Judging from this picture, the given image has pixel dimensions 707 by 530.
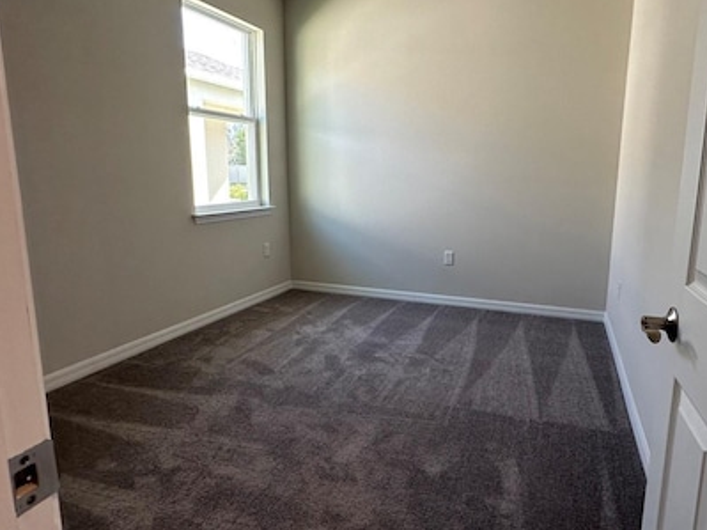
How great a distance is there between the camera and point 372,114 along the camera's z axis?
3.92 m

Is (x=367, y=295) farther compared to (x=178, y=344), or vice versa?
(x=367, y=295)

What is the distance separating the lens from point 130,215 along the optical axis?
9.91 feet

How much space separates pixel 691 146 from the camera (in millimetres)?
768

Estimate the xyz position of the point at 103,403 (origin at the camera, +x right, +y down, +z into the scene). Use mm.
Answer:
(-1232, 693, 2531)

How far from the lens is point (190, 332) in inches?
138

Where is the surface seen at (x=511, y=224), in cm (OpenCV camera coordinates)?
(135, -35, 360)

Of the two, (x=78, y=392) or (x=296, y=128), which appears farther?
(x=296, y=128)

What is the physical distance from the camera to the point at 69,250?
2.74 metres

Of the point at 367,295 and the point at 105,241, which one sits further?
the point at 367,295

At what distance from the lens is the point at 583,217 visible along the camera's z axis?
3332 millimetres

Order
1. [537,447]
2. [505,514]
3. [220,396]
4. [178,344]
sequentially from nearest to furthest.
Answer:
[505,514] → [537,447] → [220,396] → [178,344]

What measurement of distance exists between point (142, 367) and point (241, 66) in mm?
2511

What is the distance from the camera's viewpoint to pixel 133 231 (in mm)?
3060

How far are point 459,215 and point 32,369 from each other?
140 inches

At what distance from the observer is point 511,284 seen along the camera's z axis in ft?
12.1

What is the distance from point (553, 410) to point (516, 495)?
705mm

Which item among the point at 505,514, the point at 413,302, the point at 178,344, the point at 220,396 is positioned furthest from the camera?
the point at 413,302

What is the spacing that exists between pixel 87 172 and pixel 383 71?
2.33 metres

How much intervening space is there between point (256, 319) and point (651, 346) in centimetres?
281

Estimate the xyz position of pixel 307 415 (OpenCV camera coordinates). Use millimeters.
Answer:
(-200, 738, 2307)

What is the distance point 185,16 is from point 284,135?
1.27 meters

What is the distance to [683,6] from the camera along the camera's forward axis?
5.00 feet
